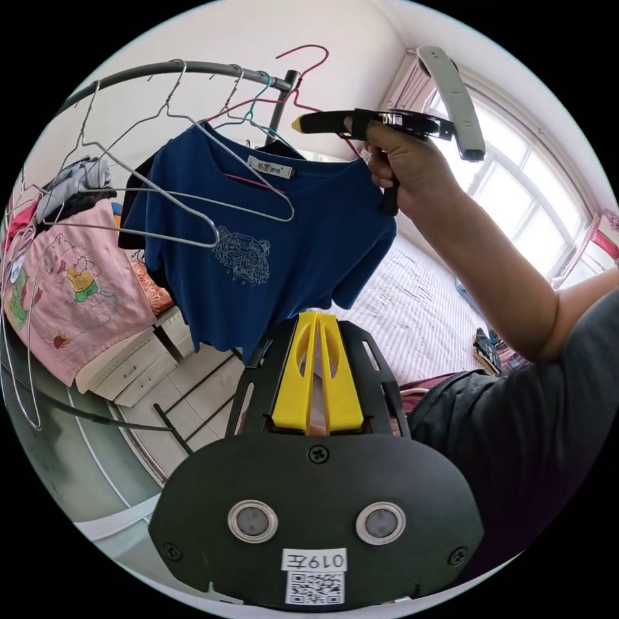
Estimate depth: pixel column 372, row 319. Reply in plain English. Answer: Pixel column 372, row 319 has a depth from the camera of 1.39 metres.
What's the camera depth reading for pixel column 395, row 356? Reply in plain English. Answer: The distance from the camera to pixel column 395, row 356 is 1.22 metres.
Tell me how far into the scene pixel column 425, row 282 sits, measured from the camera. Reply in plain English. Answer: The picture puts pixel column 425, row 282 at a depth of 2.06 metres.
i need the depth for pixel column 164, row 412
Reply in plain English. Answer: The picture puts pixel column 164, row 412 at a depth of 1.21 metres.
